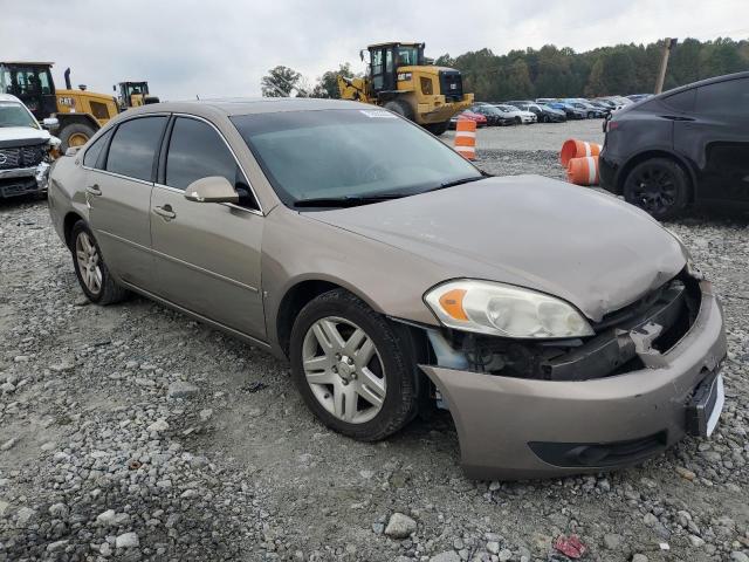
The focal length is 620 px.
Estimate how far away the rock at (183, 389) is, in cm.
352.7
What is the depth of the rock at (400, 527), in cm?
234.1
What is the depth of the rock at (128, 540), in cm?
231.4
